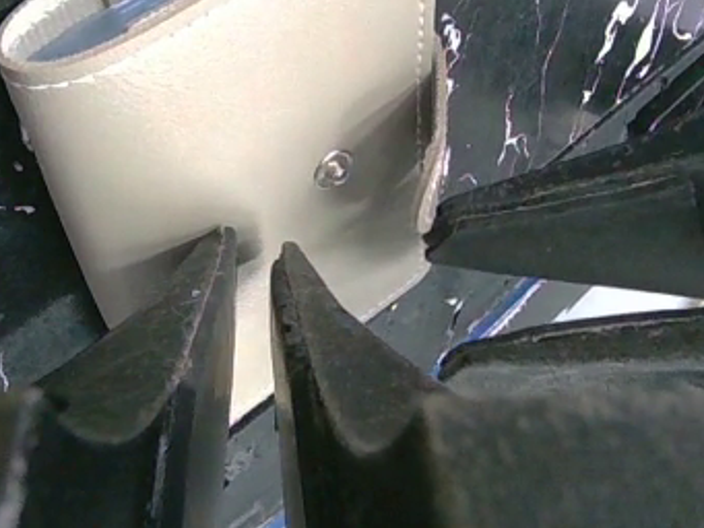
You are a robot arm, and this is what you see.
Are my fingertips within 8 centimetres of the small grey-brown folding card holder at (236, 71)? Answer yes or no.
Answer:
Yes.
